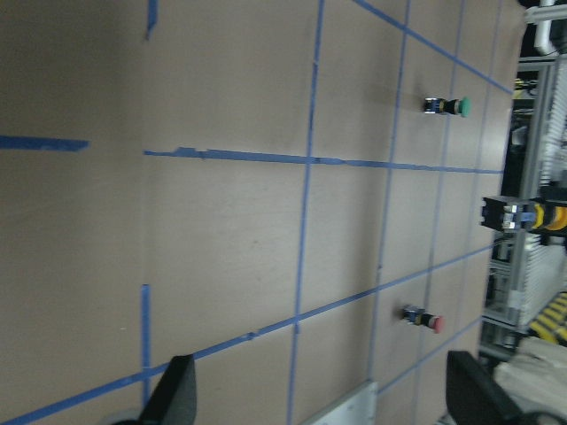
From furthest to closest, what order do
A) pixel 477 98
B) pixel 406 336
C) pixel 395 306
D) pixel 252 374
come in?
pixel 477 98 → pixel 406 336 → pixel 395 306 → pixel 252 374

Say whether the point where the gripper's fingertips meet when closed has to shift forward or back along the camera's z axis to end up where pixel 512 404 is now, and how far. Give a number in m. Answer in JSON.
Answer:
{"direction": "back", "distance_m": 0.049}

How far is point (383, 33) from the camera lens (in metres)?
0.665

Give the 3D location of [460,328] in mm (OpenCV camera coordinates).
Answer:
(517, 338, 1219)

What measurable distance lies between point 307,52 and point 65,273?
39.2cm

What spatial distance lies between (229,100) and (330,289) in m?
0.361

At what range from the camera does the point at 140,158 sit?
0.398m

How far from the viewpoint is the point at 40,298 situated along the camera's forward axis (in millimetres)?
355

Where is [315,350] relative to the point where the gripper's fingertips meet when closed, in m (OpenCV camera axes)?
(0.037, 0.170, 0.525)

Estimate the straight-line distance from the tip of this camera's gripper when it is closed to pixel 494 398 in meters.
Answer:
0.066

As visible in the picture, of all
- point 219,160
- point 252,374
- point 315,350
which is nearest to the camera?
point 219,160

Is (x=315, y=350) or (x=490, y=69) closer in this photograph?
(x=315, y=350)

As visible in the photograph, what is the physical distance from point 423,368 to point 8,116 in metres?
1.042

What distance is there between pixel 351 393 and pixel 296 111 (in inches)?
21.67

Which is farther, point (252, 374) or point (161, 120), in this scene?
point (252, 374)

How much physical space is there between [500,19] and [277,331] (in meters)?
0.970

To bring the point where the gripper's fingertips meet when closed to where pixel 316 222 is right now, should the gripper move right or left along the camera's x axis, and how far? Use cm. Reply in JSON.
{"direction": "right", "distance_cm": 3.4}

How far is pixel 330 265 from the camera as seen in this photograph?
0.670 m

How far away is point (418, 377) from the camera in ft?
3.404

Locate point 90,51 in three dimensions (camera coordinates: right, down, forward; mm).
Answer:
(-166, -138, 348)

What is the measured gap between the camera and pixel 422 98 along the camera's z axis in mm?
802

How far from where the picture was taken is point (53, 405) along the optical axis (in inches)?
14.90

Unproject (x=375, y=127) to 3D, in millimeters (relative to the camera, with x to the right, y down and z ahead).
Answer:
(151, -147, 695)

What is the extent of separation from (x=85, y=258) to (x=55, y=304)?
46 millimetres

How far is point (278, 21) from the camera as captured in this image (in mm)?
496

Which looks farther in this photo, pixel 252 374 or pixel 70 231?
pixel 252 374

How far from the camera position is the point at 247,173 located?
19.81 inches
